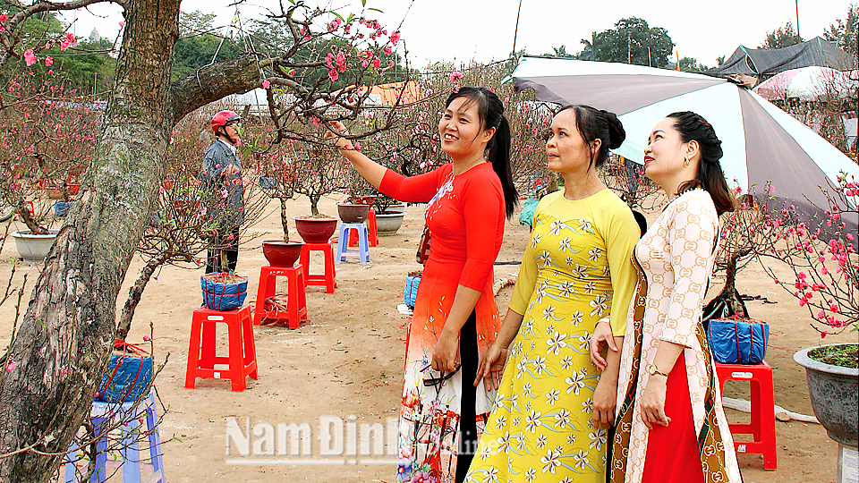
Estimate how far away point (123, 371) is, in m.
2.719
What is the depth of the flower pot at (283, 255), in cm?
592.2
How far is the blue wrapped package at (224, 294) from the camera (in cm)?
448.4
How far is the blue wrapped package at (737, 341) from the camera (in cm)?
358.6
